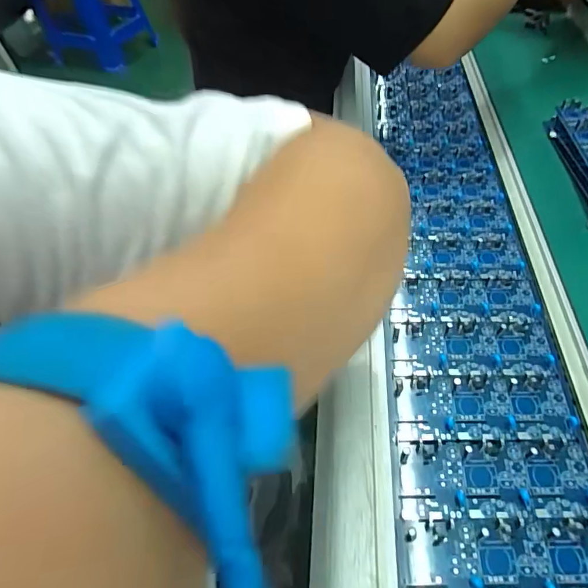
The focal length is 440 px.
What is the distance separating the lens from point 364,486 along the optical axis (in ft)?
0.910

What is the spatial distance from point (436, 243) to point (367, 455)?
8.53 inches

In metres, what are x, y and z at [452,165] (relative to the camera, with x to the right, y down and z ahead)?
(0.186, -0.149, 0.479)

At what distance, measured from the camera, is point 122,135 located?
0.175 meters

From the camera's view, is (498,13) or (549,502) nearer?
(549,502)

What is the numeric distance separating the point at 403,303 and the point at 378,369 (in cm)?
7.4

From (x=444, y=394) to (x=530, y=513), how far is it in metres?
0.092

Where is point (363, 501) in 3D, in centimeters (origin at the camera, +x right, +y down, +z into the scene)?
(4.5, 12.9, 27.2)

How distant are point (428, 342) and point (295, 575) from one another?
22.4 centimetres

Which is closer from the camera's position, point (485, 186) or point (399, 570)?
point (399, 570)

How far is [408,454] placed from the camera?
29.7 cm

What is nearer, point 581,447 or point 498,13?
point 581,447

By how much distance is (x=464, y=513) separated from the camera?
26.9cm

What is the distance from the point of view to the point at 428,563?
0.257 meters

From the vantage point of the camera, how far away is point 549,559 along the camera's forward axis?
0.810ft

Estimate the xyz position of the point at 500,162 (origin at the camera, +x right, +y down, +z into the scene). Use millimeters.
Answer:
(242, -154, 473)

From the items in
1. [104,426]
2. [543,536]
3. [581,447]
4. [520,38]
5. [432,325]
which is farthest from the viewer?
[520,38]

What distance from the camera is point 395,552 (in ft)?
0.865

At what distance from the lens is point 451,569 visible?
0.253 meters

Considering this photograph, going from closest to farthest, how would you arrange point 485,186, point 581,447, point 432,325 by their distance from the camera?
1. point 581,447
2. point 432,325
3. point 485,186

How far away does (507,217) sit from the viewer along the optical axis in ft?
1.379

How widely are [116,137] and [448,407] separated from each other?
0.268 metres

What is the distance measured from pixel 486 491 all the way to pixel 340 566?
104 mm
